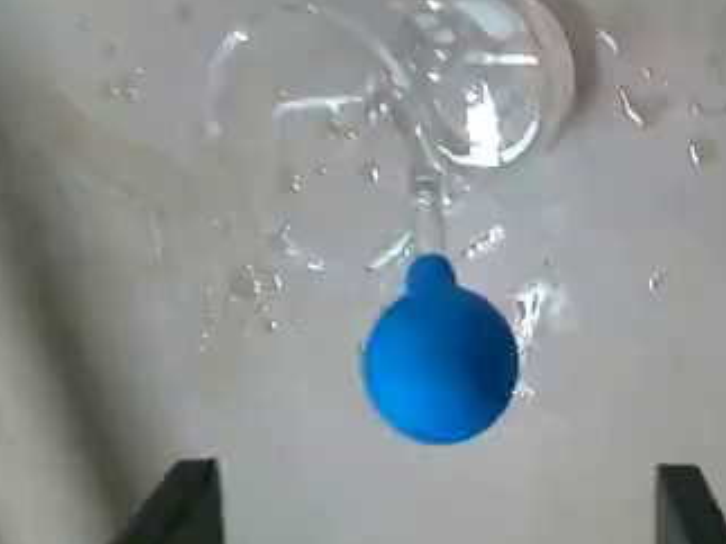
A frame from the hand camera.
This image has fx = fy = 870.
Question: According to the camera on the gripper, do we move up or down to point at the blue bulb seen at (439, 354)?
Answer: up

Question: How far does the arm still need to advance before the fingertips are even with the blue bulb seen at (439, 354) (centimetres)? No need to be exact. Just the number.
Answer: 2

